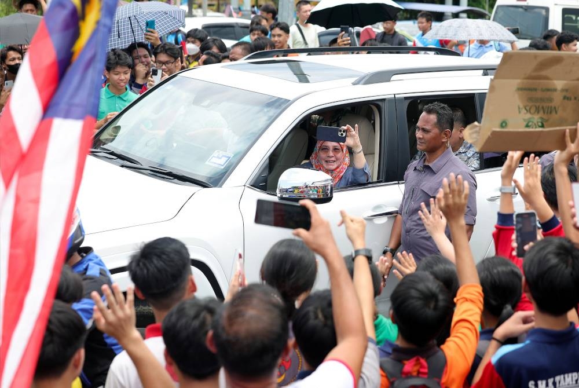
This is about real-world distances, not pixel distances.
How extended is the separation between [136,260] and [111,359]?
1.69 ft

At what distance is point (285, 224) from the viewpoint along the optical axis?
2578 mm

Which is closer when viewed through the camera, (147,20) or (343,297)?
(343,297)

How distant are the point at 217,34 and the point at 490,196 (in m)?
14.8

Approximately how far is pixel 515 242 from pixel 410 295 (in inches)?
24.6

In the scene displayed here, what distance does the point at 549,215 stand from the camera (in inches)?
133

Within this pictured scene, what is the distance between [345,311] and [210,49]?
9.15 metres

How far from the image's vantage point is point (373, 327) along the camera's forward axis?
2.79m

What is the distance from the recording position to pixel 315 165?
518 cm

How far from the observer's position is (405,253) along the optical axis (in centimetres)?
367

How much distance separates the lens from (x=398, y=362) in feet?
8.95

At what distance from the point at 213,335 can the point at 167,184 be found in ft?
7.41

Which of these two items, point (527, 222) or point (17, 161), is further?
point (527, 222)

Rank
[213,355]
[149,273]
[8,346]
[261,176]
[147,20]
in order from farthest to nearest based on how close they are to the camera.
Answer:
[147,20] > [261,176] > [149,273] > [213,355] > [8,346]

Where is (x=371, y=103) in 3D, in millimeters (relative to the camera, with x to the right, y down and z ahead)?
(523, -574, 4934)

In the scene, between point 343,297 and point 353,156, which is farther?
point 353,156

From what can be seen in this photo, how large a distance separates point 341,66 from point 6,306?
3.76 m

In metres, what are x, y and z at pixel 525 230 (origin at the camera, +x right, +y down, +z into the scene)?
(0.92, 0.14, 3.01)

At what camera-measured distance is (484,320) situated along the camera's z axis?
3213mm

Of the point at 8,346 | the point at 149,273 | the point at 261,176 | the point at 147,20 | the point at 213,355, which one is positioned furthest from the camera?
the point at 147,20

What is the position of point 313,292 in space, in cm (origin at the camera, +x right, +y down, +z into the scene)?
(8, 34, 269)

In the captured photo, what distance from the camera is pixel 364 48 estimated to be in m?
6.43

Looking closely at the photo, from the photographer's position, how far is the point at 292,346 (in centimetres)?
245
